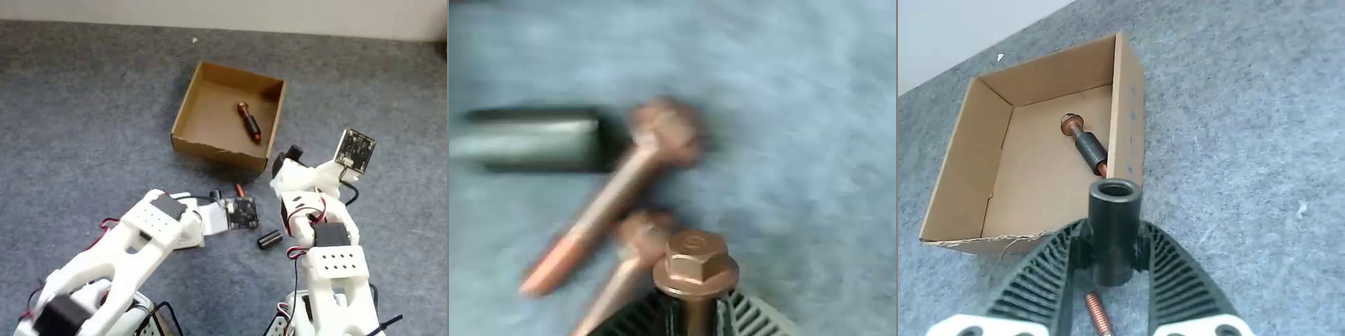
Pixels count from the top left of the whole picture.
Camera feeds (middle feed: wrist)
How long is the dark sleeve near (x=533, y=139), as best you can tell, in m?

Physically, the dark sleeve near (x=533, y=139) is about 0.051 m in length.

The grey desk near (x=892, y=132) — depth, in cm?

From where the picture was taken, the grey desk near (x=892, y=132) is about 11.6 cm away.

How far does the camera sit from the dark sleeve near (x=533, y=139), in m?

The z-distance from the camera to the dark sleeve near (x=533, y=139) is 0.121 m.

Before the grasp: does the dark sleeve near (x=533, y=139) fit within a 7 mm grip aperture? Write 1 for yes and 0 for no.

0

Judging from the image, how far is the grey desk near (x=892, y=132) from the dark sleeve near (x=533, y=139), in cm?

The distance from the grey desk near (x=892, y=132) to the dark sleeve near (x=533, y=139) is 9.4 cm.

